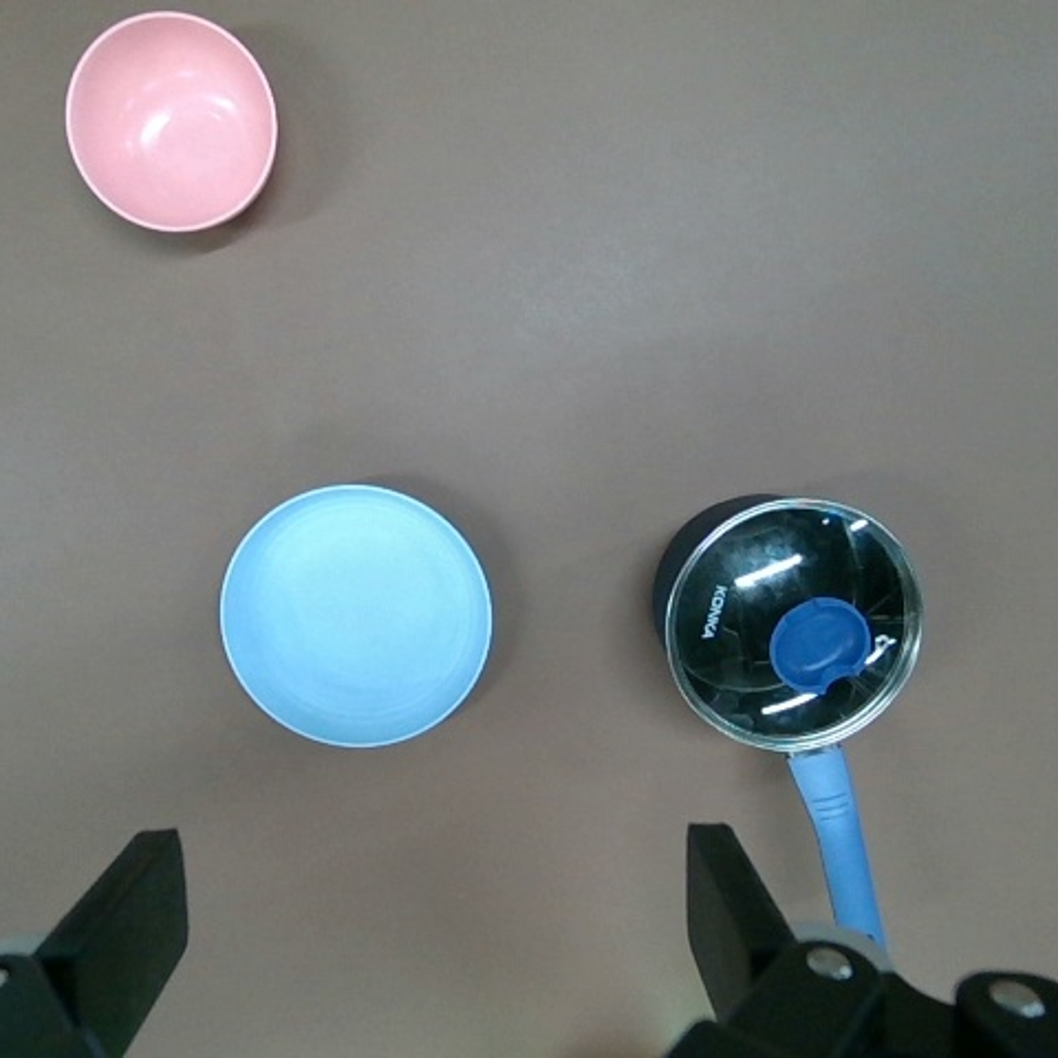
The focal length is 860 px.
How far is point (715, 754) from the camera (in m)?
0.67
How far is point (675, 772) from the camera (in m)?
0.67
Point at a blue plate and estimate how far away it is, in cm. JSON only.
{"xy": [358, 605], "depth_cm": 64.5}
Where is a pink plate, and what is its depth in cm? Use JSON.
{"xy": [170, 111], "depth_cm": 58.5}
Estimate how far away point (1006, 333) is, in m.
0.61
